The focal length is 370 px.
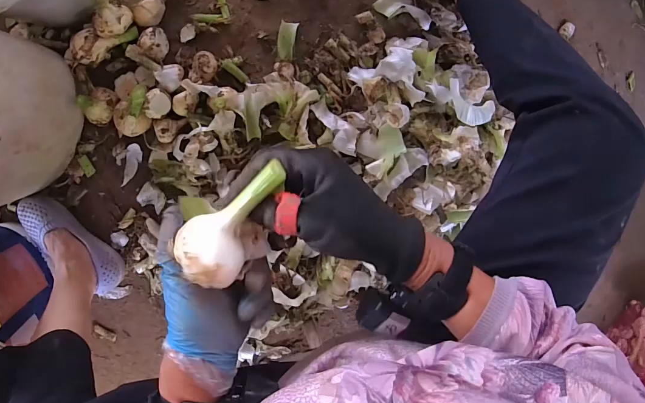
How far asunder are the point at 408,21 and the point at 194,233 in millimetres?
505

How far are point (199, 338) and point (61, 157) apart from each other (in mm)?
429

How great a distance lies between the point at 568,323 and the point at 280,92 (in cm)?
44.8

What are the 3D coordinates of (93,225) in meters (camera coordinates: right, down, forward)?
(-0.385, 0.029, 0.547)

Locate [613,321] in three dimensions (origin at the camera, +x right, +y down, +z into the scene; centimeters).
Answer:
(78.5, 26.2, 72.4)

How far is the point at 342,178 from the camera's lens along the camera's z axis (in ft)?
0.802

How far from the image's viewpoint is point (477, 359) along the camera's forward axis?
219 mm

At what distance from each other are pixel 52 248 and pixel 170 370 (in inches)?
14.97

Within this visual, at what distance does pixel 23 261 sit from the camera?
1.461 ft

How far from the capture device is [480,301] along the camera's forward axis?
25.3 cm

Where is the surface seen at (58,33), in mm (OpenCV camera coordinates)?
(-421, -310, 465)

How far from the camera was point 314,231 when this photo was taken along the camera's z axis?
23.4 cm

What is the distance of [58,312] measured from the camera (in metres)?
0.388

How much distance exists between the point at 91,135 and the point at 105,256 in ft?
0.662

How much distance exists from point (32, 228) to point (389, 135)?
58.5 centimetres

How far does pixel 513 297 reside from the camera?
0.250 meters

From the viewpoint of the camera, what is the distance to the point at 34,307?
428 millimetres

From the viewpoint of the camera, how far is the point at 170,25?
0.506 meters
